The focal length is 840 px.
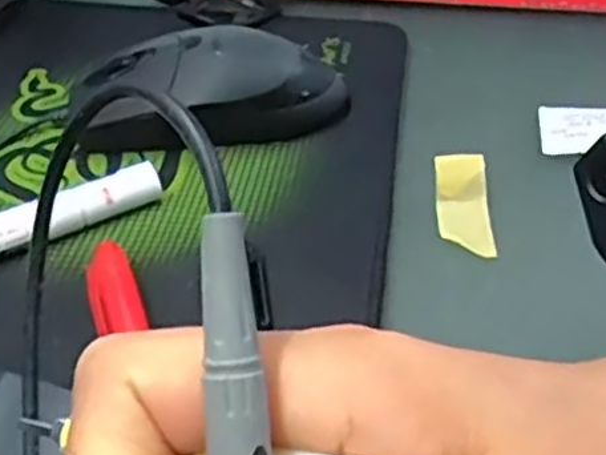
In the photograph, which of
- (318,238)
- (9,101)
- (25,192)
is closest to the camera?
(318,238)

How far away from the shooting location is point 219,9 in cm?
43.7

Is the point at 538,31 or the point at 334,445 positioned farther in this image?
the point at 538,31

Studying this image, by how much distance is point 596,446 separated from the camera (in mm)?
141

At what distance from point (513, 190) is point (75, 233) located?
16.6 centimetres

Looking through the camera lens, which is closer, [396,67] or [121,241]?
[121,241]

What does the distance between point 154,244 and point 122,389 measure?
176 millimetres

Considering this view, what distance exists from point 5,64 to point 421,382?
323mm

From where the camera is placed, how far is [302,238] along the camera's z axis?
306mm

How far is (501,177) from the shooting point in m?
0.332

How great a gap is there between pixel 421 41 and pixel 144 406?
0.318 meters

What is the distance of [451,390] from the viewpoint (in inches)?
5.50

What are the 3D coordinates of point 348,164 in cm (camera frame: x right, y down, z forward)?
(1.9, -2.6, 34.5)

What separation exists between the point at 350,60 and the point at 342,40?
0.017 meters

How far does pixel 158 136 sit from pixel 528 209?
15.1 cm

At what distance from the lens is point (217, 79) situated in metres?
0.336

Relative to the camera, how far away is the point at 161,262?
0.300m

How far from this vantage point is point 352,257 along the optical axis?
0.974ft

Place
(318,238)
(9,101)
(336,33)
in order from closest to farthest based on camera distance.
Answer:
1. (318,238)
2. (9,101)
3. (336,33)

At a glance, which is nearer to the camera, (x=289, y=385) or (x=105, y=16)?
(x=289, y=385)

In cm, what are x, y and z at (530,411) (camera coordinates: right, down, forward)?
(3.9, 3.1, 14.2)

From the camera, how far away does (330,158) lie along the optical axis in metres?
0.346

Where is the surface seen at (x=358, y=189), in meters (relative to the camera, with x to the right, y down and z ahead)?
(0.022, -0.015, 0.331)
